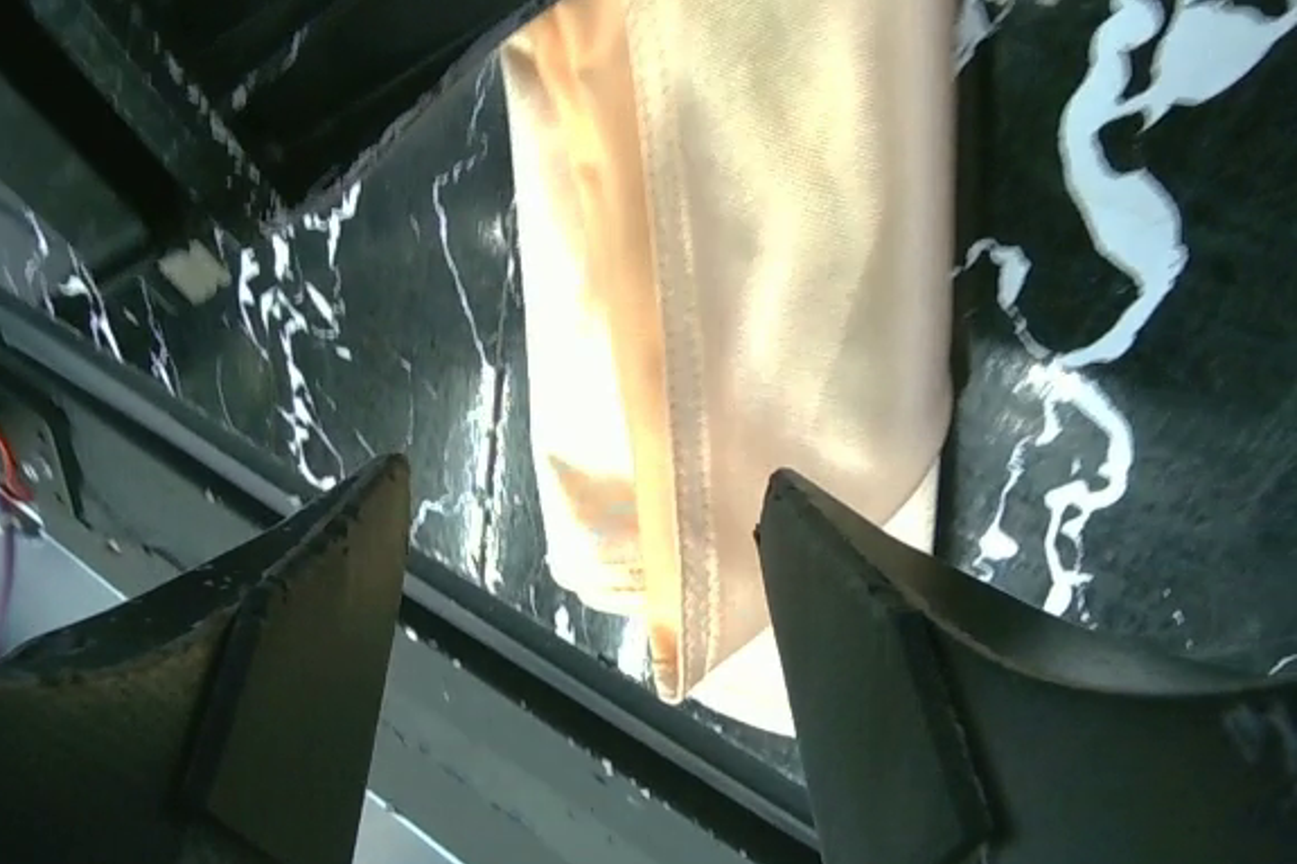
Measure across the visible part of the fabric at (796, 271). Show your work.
Physical span ≈ 9.2 cm
Opposite edges: (524, 271), (948, 271)
Span in pixels = 948 - 524 = 424 px
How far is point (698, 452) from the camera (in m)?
0.184
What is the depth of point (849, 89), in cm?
15.2
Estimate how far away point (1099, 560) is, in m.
0.169
